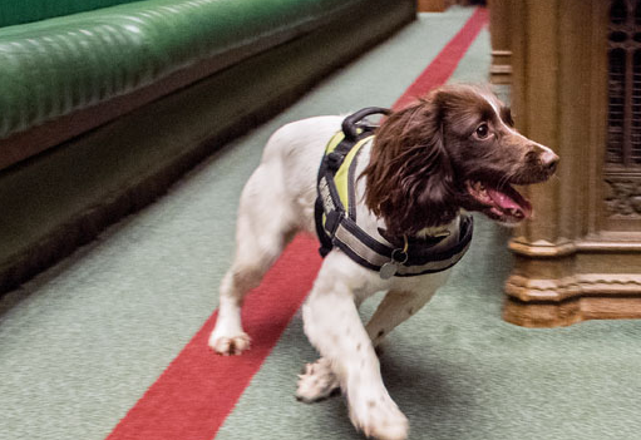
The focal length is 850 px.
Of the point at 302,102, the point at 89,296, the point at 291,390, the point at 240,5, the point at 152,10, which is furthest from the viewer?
the point at 302,102

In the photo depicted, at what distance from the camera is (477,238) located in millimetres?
2530

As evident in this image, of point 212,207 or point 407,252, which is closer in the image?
point 407,252

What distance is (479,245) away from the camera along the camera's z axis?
247 cm

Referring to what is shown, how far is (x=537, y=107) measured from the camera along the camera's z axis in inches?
70.6

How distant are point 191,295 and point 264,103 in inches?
83.1

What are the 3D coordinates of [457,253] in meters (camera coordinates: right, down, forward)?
(0.24, 0.06, 1.47)

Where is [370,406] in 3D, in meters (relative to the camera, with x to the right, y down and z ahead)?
(0.08, 0.30, 1.34)

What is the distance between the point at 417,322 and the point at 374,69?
367cm

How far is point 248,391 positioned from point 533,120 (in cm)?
83

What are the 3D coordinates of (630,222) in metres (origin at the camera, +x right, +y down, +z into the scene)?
(0.71, 0.01, 1.89)

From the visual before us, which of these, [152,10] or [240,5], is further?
[240,5]

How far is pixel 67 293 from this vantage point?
7.39 feet

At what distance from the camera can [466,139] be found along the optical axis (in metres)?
1.35

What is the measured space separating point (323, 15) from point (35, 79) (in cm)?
267

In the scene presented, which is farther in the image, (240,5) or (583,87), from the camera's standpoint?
(240,5)

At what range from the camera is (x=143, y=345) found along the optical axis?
195 cm

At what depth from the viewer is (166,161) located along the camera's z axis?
316 centimetres

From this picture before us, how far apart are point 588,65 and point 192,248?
1.29 meters

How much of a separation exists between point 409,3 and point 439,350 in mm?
6576

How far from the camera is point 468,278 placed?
7.24 ft

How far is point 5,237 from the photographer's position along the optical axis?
87.2 inches

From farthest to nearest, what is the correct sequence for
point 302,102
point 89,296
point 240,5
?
point 302,102 → point 240,5 → point 89,296
